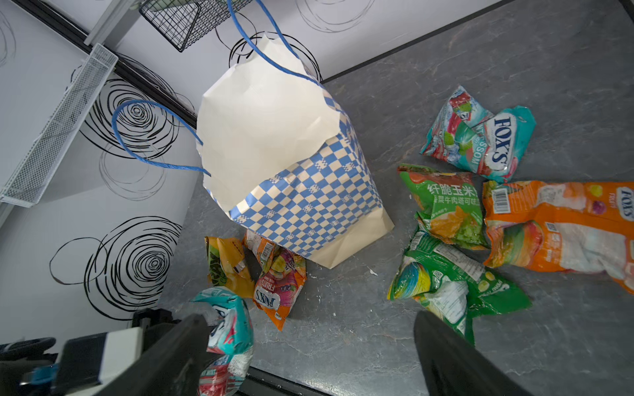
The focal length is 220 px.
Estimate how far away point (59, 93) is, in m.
0.624
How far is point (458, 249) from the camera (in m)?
0.340
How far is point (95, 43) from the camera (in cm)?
65.2
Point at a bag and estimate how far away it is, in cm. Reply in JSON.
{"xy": [287, 179], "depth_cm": 23.6}
